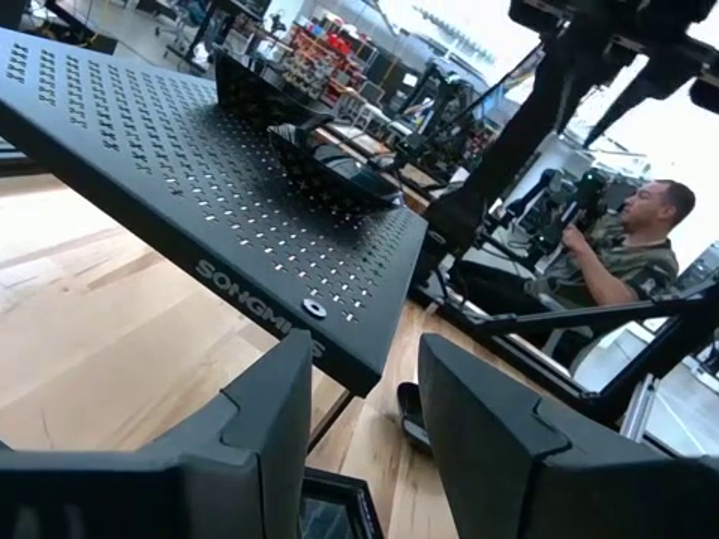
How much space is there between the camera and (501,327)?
0.80 m

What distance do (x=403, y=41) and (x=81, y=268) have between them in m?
3.94

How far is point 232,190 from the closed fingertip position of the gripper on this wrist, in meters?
0.13

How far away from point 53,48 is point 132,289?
188 mm

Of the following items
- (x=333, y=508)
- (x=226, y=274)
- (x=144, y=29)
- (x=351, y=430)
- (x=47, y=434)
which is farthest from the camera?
(x=144, y=29)

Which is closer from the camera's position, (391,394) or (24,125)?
(24,125)

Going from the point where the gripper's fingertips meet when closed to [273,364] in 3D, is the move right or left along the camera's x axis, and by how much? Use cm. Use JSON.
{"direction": "left", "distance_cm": 1.9}

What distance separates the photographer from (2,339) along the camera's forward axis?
26.4 cm

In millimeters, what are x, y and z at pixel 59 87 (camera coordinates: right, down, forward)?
(-126, -76, 195)

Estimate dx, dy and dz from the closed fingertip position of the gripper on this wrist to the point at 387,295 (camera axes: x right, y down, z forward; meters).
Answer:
(0.008, -0.008, 0.104)

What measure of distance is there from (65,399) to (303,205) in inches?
6.70

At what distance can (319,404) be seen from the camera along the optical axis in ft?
1.26

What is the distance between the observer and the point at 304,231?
222 millimetres

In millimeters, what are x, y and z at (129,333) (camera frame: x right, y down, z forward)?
(-161, 45, 329)

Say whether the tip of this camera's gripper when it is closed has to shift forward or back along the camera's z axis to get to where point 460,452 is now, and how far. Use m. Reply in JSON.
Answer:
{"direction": "back", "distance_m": 0.027}

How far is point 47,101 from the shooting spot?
0.590 ft

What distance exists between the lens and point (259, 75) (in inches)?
13.79

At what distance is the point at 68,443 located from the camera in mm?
237

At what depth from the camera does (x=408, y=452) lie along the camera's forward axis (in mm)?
399

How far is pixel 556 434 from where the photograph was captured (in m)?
0.07

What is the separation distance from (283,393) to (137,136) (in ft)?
0.55

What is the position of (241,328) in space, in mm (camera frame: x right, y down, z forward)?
(-103, 51, 416)

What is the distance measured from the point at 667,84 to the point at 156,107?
13.76 inches

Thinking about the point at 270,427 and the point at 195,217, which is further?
the point at 195,217

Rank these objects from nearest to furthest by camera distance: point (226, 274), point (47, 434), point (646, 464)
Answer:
point (646, 464) < point (226, 274) < point (47, 434)

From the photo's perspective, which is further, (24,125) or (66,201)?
(66,201)

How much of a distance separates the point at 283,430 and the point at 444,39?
4323mm
